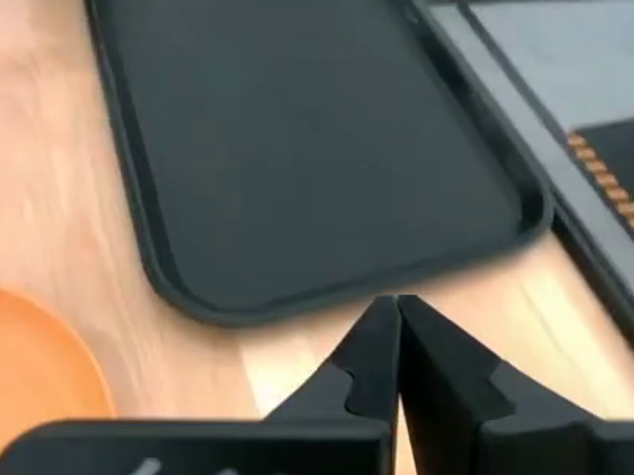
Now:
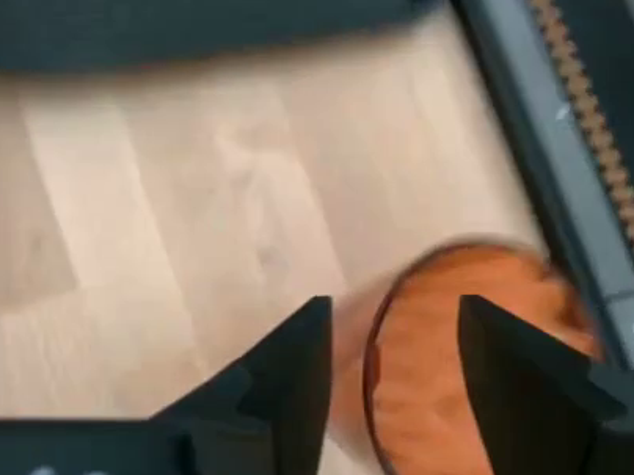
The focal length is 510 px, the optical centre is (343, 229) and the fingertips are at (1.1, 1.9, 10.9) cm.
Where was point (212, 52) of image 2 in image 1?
[371, 290]
